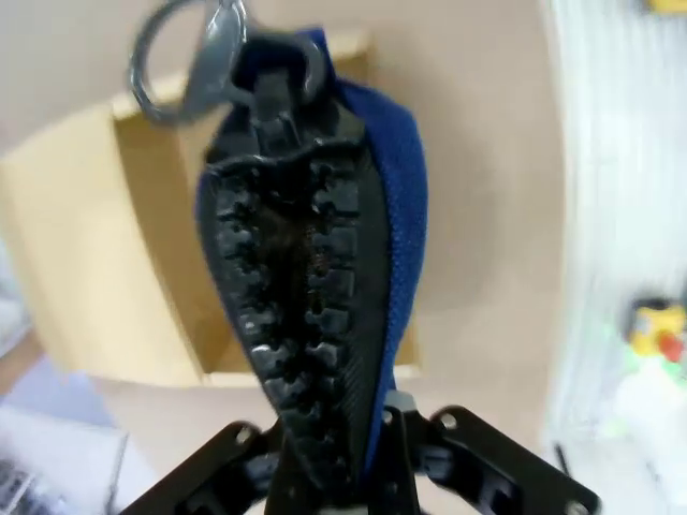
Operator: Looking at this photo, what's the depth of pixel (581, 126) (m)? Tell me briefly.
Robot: Close to 0.387 m.
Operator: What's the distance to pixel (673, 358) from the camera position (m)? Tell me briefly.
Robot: Approximately 0.398 m.
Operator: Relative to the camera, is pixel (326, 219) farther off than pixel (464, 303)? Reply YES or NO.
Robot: NO
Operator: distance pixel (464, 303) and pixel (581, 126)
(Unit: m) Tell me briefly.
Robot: Around 0.269 m.
